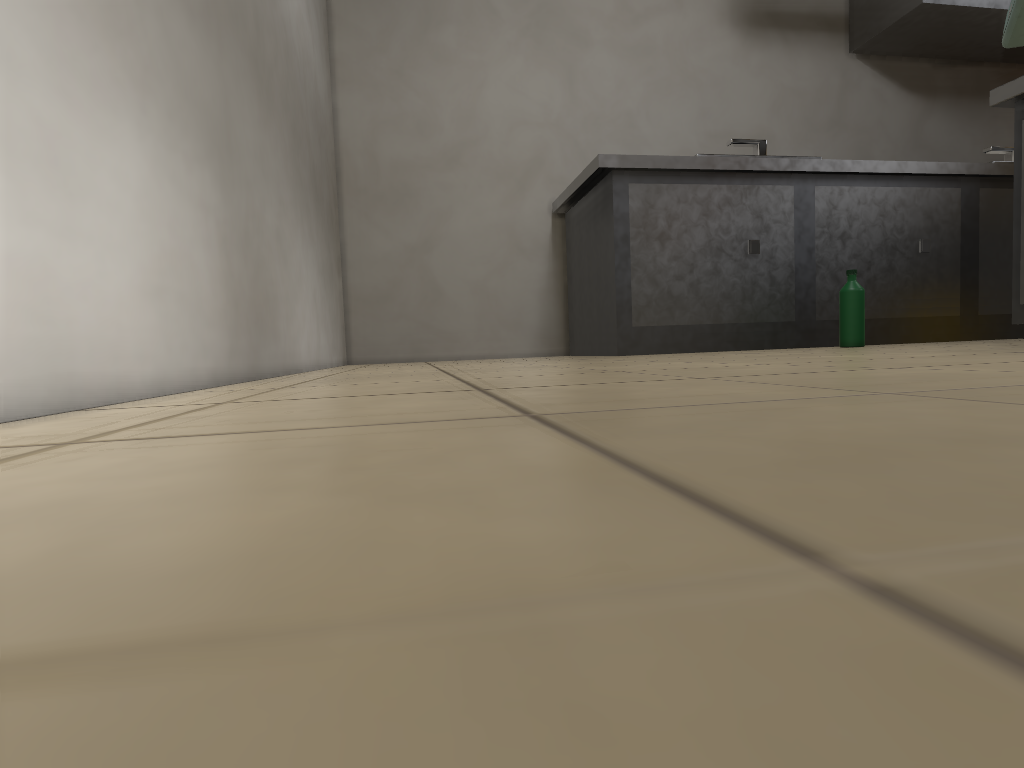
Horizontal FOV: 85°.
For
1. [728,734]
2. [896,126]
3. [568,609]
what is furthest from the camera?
[896,126]

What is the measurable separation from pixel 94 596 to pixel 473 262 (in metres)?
3.356

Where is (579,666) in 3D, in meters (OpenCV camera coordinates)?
(0.010, 0.042, 0.084)

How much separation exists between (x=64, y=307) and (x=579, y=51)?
139.45 inches

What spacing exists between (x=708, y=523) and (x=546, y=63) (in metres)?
3.804

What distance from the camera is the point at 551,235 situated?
3455 mm

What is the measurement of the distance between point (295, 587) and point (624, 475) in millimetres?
125

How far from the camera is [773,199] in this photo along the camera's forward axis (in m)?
2.814

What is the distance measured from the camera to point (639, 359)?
190.8 centimetres

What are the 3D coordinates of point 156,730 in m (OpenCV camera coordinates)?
(-0.046, 0.045, 0.073)

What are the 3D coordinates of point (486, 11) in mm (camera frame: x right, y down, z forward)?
(-151, -2201, 3316)

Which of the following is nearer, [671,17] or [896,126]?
[671,17]

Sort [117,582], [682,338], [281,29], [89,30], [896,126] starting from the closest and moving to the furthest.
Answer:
1. [117,582]
2. [89,30]
3. [281,29]
4. [682,338]
5. [896,126]

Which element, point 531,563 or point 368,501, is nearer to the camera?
point 531,563

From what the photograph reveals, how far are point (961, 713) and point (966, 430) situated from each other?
0.859 ft

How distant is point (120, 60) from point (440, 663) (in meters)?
0.977

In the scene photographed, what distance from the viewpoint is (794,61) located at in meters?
3.685

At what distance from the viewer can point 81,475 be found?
9.79 inches

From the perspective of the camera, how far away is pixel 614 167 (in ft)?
8.588

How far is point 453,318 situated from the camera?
3374 mm

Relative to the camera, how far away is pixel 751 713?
72 mm

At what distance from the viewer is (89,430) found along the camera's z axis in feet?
1.394

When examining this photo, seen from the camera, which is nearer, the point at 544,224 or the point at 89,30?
the point at 89,30
